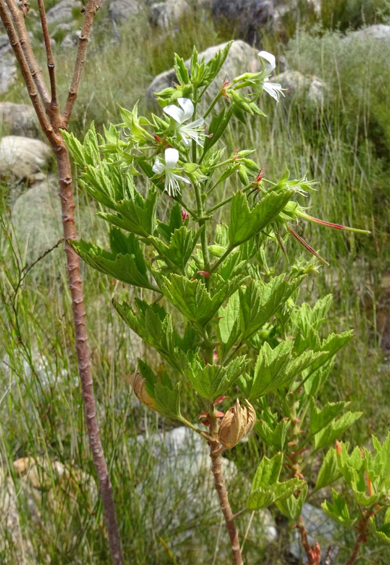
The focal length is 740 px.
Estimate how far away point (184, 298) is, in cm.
39.9
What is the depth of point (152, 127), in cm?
39.4
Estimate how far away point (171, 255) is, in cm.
40.6
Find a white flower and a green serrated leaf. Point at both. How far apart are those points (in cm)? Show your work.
White flower: at (266, 74), depth ≈ 40.6 cm
Green serrated leaf: at (117, 259), depth ≈ 40.9 cm
Gap across the image ≈ 13.0 cm
Depth gap = 40.9 − 40.6 = 0.3 cm
Total distance = √(gap across the image² + depth gap²) = √(13.0² + 0.3²) = 13.0 cm
